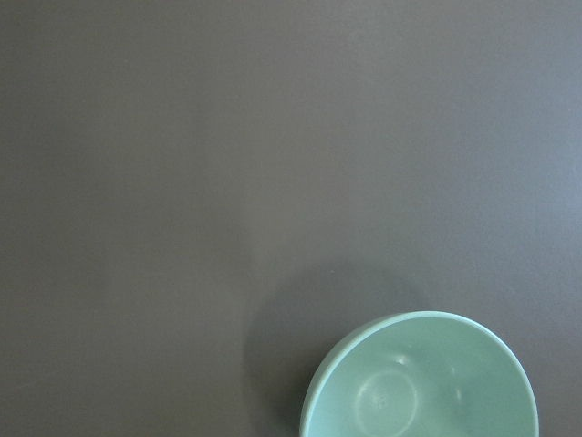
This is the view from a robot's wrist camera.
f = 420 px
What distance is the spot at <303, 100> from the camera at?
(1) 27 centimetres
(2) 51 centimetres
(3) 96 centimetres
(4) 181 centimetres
1
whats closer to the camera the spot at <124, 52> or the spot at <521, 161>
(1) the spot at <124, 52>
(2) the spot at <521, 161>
1
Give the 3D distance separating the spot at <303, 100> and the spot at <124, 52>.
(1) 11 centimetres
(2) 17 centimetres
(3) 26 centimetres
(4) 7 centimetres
1
